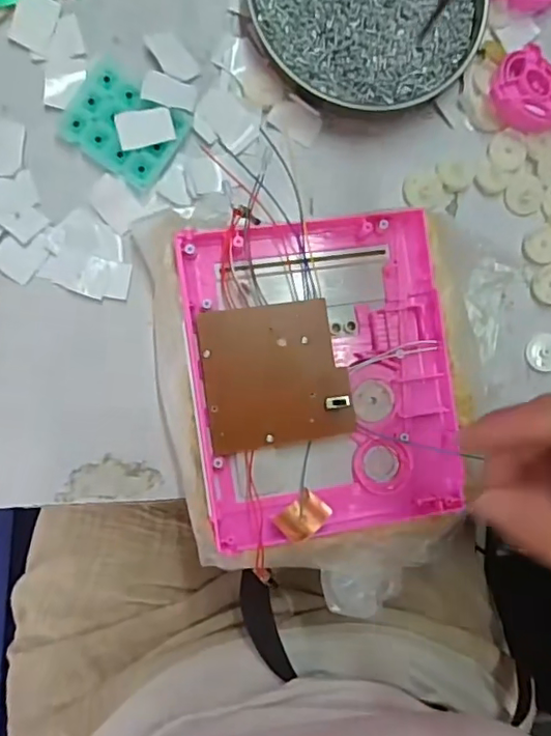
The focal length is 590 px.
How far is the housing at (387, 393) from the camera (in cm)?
31.1
